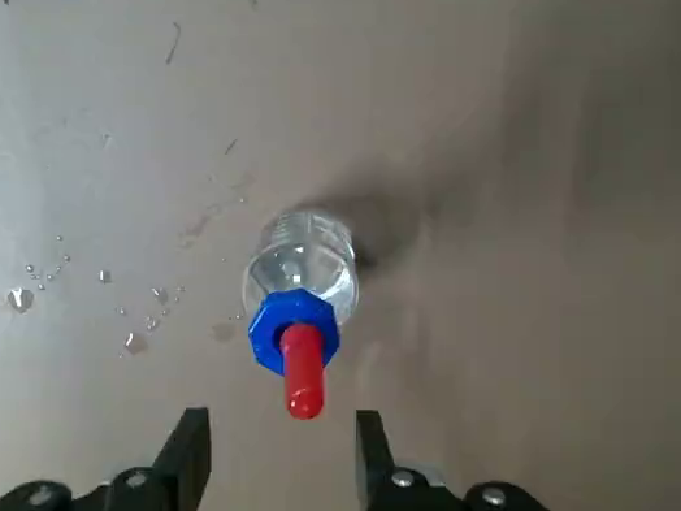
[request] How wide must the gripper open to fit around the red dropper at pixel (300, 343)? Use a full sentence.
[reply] The red dropper at pixel (300, 343) has a width of 1.3 centimeters.
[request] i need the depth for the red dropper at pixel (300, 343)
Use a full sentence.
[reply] The estimated depth of the red dropper at pixel (300, 343) from the camera is 18.4 centimeters.
